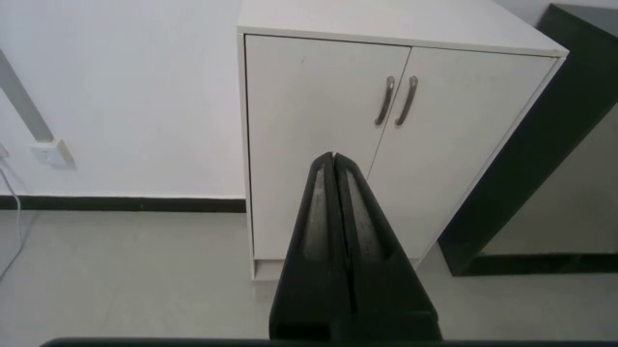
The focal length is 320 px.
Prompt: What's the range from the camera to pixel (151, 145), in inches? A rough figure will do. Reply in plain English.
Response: The z-distance from the camera to pixel (151, 145) is 41 inches.

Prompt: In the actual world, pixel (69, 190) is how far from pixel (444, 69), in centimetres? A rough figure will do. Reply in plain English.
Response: A string stretched from pixel (69, 190) to pixel (444, 69) would measure 129 centimetres.

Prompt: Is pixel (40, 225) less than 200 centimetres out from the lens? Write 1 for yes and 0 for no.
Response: 1

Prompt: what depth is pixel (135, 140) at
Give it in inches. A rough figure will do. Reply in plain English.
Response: Pixel (135, 140) lies at roughly 40 inches from the camera.

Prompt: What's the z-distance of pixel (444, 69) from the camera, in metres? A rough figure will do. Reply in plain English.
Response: In this image, the depth of pixel (444, 69) is roughly 0.56 metres.

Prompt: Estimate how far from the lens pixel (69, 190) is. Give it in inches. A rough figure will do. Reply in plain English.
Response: In this image, the depth of pixel (69, 190) is roughly 45 inches.

